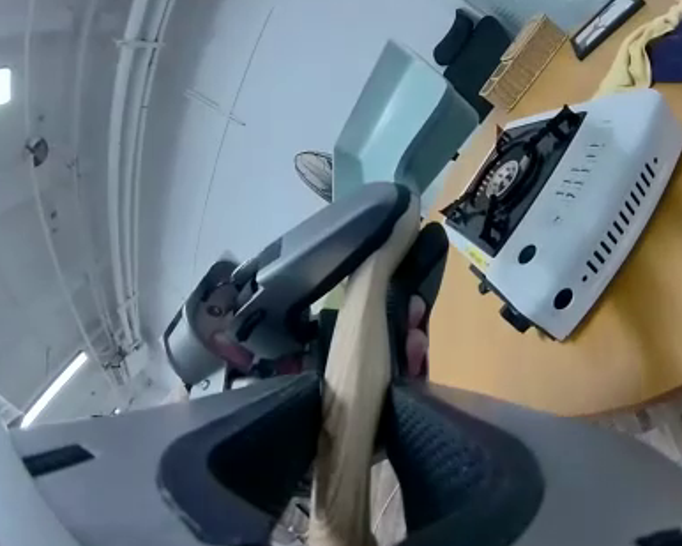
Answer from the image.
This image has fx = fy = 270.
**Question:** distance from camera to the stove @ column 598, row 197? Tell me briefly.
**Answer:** 16.5 cm.

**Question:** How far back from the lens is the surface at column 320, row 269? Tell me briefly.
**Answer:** I'd say 12.1 cm.

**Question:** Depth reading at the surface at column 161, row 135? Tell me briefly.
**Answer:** The camera is 184.1 cm from the surface at column 161, row 135.

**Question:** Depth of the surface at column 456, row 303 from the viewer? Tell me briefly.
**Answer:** The camera is 44.5 cm from the surface at column 456, row 303.

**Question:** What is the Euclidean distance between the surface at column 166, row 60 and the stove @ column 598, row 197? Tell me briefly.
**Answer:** Roughly 255.8 cm in a straight line.

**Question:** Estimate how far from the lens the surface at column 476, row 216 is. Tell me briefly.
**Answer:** Looks like 36.6 cm.

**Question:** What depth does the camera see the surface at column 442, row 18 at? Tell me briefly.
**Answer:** 99.1 cm.

